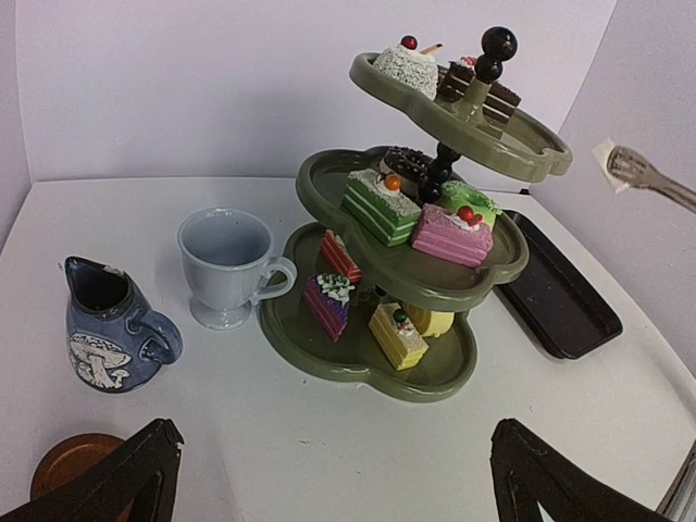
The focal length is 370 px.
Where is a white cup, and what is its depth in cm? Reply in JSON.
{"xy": [225, 244], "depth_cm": 35.5}
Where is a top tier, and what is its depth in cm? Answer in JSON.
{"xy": [452, 124], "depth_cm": 20.7}
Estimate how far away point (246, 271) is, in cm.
29.9
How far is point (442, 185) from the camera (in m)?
0.349
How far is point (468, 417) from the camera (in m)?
0.344
